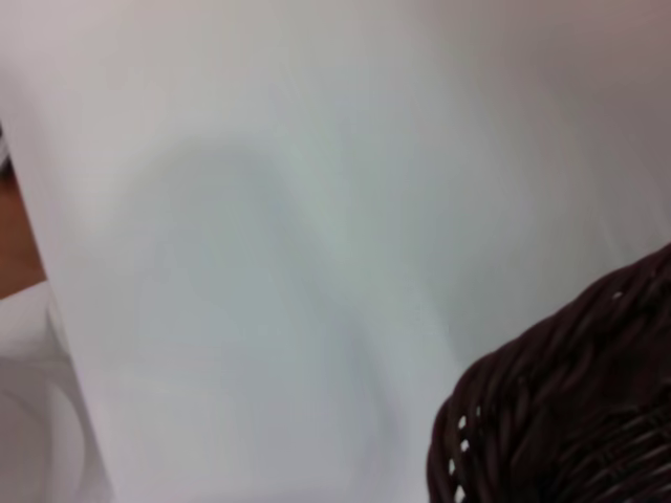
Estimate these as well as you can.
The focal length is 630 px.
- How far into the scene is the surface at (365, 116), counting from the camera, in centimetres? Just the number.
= 26.6
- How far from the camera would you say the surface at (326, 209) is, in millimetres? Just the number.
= 261
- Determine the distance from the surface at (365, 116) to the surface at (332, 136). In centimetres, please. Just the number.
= 1.6
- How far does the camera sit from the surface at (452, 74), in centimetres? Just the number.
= 26.5
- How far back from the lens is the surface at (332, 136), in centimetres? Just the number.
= 26.6
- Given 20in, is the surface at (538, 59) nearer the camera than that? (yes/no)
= yes
